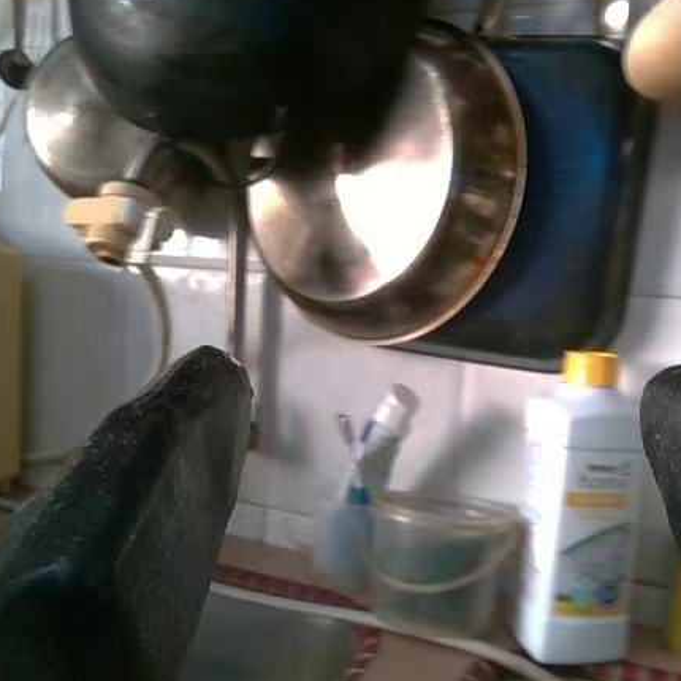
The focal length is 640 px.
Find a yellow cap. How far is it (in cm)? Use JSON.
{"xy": [588, 369], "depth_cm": 47.1}
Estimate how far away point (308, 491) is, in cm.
63.2
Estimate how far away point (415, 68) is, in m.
0.479
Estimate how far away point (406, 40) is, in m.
0.486
